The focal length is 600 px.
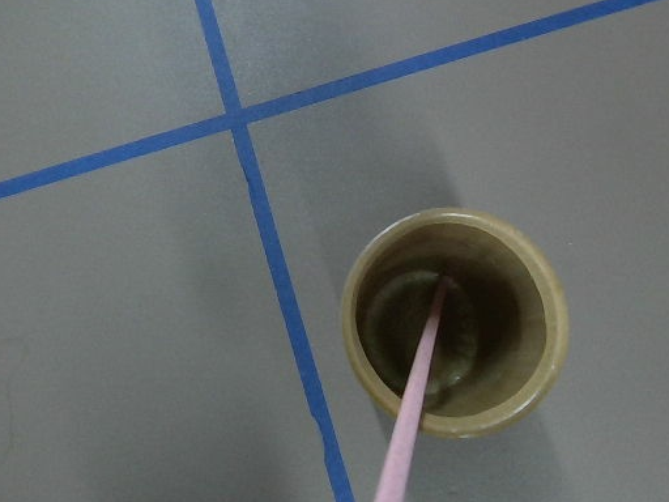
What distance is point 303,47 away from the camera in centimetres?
36.9

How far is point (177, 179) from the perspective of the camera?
36.0 cm

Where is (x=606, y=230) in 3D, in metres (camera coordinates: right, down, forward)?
(0.156, -0.012, 0.344)

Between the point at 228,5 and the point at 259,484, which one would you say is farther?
the point at 228,5

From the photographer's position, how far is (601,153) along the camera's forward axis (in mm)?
351

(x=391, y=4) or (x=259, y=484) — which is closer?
(x=259, y=484)

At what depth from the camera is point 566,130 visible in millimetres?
354

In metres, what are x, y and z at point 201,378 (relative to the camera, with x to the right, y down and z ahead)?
(-0.075, 0.072, 0.341)

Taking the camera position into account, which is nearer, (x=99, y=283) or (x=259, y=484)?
(x=259, y=484)

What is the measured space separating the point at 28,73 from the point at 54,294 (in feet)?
0.456

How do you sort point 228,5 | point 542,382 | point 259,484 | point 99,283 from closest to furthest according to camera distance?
point 542,382
point 259,484
point 99,283
point 228,5

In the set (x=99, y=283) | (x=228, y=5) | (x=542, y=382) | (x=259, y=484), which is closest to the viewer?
(x=542, y=382)

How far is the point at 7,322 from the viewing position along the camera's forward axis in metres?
0.352

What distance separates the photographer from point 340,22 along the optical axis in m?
0.371

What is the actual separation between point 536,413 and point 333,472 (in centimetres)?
11.6

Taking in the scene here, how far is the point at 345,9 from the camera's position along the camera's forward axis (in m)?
0.372

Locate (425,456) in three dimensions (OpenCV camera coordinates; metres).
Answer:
(0.050, 0.113, 0.330)

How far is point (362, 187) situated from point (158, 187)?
0.121 metres

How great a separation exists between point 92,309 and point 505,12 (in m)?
0.303

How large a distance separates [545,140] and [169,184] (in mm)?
223

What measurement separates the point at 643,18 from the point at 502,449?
268 mm

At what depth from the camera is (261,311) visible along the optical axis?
0.345 m

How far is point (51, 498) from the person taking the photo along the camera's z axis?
335 mm
